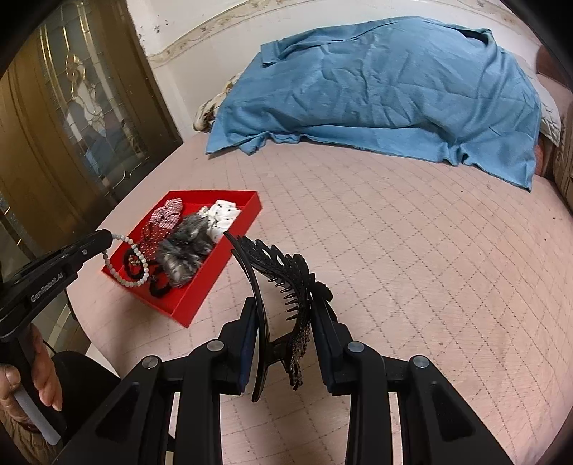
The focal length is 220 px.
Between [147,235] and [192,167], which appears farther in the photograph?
[192,167]

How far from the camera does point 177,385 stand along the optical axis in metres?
0.06

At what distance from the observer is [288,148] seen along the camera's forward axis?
0.54 m

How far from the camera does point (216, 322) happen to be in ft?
0.81

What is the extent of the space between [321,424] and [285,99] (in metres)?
0.65

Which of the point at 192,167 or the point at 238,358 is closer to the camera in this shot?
the point at 238,358

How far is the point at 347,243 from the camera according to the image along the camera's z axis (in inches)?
11.38

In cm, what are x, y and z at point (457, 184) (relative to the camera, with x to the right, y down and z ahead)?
(33.6, -12.0, 31.0)

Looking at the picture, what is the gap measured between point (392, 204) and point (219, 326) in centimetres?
30.9

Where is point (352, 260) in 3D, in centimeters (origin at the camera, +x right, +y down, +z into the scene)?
(8.8, 1.7, 27.0)

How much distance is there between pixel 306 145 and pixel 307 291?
507mm

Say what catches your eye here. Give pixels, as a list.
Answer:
- bead bracelet [131,261]

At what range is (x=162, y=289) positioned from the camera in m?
0.28

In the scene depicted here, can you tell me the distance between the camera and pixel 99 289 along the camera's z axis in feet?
1.09

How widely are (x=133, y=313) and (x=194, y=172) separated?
43.3 cm

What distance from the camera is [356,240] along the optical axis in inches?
11.34

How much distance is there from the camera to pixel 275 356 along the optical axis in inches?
4.20

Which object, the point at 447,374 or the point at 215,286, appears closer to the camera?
the point at 447,374
